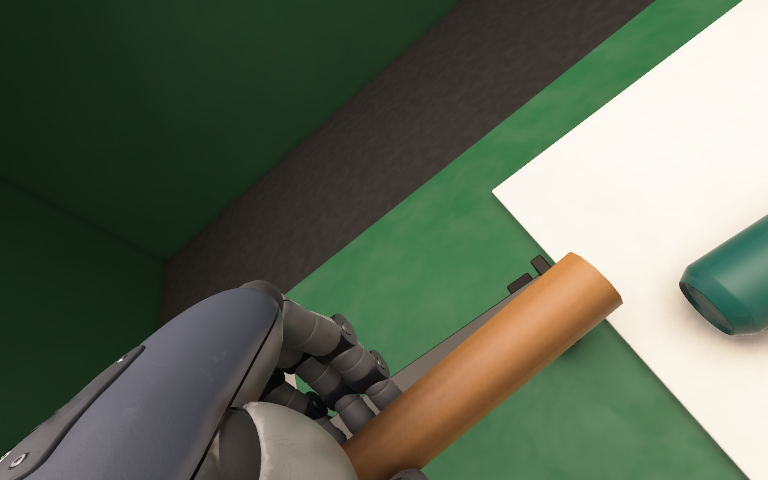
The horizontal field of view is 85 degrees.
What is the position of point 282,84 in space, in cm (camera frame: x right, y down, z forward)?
(-57.2, -87.7, 236.2)

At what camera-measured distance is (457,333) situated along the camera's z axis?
0.392m

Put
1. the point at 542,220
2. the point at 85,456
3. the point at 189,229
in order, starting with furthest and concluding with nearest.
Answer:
the point at 189,229 → the point at 542,220 → the point at 85,456

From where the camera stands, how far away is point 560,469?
33.7 cm

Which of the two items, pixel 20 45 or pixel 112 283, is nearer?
pixel 20 45

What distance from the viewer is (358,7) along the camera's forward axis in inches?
87.83

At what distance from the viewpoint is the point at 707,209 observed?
0.367 meters

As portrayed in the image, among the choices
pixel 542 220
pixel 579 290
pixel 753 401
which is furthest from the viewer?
pixel 542 220

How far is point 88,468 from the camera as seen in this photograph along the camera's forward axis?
67 mm

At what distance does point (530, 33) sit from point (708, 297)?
1886mm

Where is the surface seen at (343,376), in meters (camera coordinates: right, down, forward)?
(-0.019, 0.062, 0.192)

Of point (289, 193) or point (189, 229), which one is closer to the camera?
point (289, 193)

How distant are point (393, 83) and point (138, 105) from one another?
136.1 cm

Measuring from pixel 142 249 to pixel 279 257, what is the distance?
1.254 m

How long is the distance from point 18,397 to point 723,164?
2.265 meters

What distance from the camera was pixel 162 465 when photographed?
0.233 feet

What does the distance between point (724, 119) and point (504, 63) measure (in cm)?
161.4

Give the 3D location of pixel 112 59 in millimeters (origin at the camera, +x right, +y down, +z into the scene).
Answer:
(-1326, -882, 2047)

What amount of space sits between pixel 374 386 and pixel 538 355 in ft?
0.230

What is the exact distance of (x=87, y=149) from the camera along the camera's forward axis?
226.9 centimetres

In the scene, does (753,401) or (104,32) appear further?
(104,32)

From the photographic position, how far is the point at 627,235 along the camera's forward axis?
395 mm

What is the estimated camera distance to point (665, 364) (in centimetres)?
32.7
